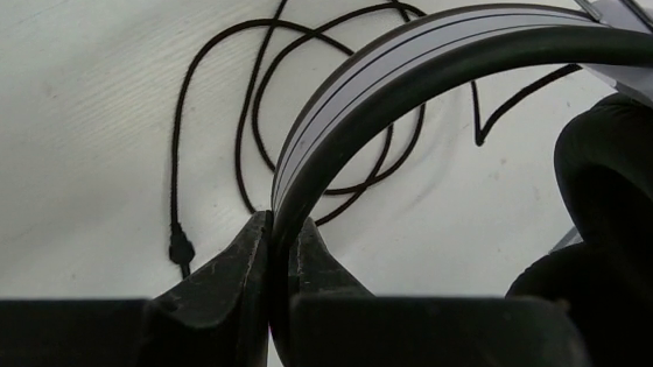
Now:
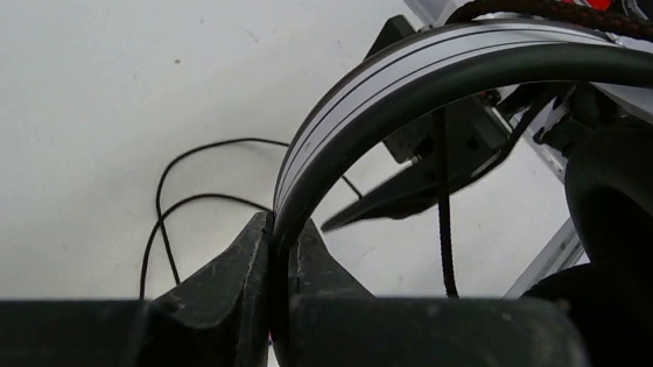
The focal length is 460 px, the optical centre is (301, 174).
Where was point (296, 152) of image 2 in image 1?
moved
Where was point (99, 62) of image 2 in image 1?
out of view
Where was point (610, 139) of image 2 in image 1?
moved
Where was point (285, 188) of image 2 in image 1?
moved
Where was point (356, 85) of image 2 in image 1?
moved
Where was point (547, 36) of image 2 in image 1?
moved
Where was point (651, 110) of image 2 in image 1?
moved
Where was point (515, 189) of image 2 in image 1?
out of view
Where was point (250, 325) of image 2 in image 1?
on the gripper
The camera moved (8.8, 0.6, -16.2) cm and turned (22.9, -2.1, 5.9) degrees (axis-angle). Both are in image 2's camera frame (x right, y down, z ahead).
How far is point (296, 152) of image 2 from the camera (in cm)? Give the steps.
Match in image 1: it moved, so can't triangulate
Depth ≈ 12.7 cm
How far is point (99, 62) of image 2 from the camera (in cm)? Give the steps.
Match in image 1: out of view, so can't triangulate
Depth ≈ 52.6 cm
